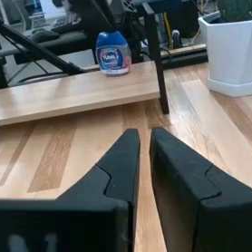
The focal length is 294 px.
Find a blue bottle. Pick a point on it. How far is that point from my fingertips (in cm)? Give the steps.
Where the fingertips would meet: at (143, 141), depth ~ 10.9 cm
Blue bottle: at (113, 53), depth ~ 66.3 cm
Forward = object depth - fingertip depth = 66.3 - 10.9 = 55.4 cm
Right of the fingertips ~ -1.4 cm
Down from the fingertips ~ -10.2 cm
Distance = sqrt(forward**2 + right**2 + down**2) = sqrt(55.4**2 + (-1.4)**2 + (-10.2)**2) = 56.3 cm
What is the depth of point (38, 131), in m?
0.61
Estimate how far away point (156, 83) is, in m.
0.58
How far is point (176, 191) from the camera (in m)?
0.07
